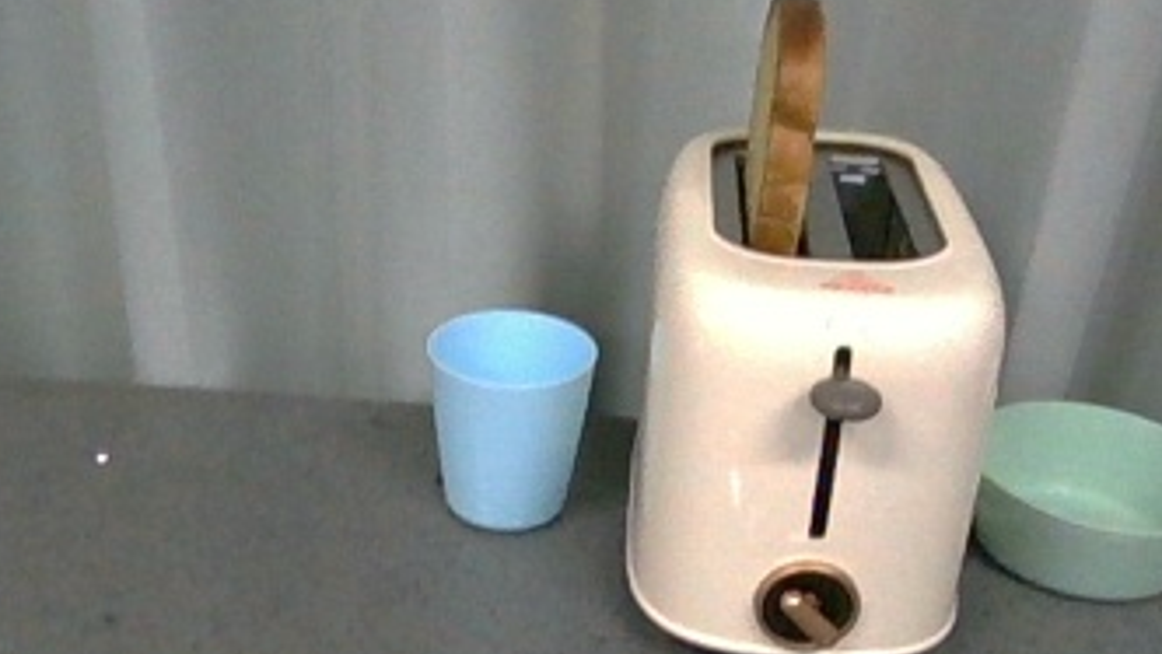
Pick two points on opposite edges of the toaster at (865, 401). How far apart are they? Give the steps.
Real size ≈ 12.5 cm
Edges: (648, 379), (990, 414)
Apparent size = √((990 - 648)² + (414 - 379)²) = 344 px
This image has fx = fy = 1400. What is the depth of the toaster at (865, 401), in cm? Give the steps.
Distance from the camera = focal length · real size / apparent size = 1400 · 12.5 / 344 = 50.9 cm
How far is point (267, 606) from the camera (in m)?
0.599
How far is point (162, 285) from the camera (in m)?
0.731
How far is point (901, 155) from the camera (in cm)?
65.4
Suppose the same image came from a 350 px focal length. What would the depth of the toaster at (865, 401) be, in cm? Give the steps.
Distance from the camera = focal length · real size / apparent size = 350 · 12.5 / 344 = 12.7 cm
